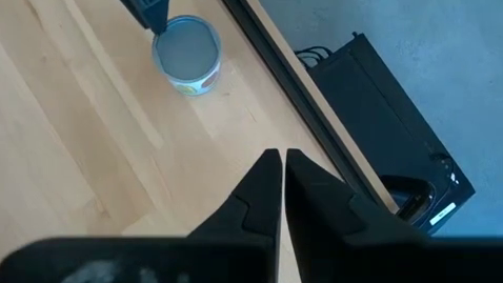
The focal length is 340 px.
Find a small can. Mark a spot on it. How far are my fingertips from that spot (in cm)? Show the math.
Where the fingertips would meet: at (275, 168), depth ≈ 10.9 cm
Small can: at (186, 46), depth ≈ 32.7 cm
Forward = object depth − fingertip depth = 32.7 − 10.9 = 21.8 cm
Right of the fingertips ≈ -6.4 cm
Down from the fingertips ≈ -8.0 cm
Total distance = √(forward² + right² + down²) = √(21.8² + (-6.4)² + (-8.0)²) = 24.1 cm
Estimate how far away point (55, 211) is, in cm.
37.4
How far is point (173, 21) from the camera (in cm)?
32.6
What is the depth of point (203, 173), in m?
0.39
